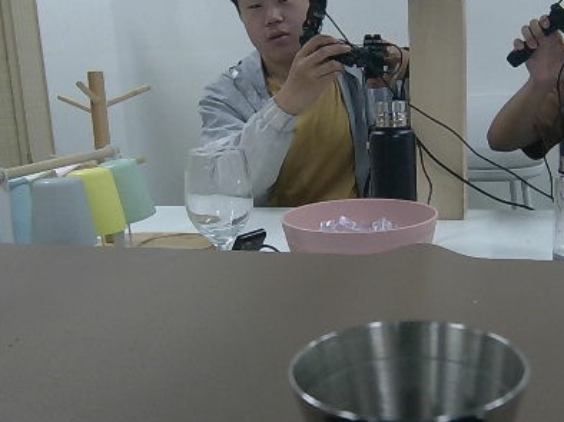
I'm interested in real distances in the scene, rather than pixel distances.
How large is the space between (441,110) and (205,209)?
1.911 feet

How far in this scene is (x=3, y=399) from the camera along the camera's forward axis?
38.9cm

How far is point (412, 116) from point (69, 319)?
81.4 centimetres

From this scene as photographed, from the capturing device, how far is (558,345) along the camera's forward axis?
400 mm

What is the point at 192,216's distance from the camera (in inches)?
29.82

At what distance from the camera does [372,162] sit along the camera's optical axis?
1.004m

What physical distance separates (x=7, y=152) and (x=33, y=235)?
129.6 centimetres

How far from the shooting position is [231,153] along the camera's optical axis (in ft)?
2.417

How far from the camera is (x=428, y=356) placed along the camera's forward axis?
0.497 ft

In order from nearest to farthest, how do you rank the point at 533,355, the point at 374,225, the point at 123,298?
the point at 533,355 < the point at 123,298 < the point at 374,225

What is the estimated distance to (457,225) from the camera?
1149 mm

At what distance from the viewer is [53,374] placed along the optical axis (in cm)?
41.8

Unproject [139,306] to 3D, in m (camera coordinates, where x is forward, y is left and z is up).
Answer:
(0.526, 0.109, -0.074)

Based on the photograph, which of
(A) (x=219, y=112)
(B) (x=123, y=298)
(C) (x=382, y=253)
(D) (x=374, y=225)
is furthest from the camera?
(A) (x=219, y=112)

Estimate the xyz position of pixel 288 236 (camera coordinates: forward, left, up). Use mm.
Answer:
(797, -8, -31)

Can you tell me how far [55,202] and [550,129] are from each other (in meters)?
1.143

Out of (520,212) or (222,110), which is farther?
(222,110)

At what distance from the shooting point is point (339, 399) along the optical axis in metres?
0.149

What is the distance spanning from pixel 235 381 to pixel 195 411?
3.6cm

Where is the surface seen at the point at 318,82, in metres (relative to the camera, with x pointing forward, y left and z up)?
(1.244, -0.069, 0.242)

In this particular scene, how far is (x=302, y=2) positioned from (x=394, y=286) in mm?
1027

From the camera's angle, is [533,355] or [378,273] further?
[378,273]
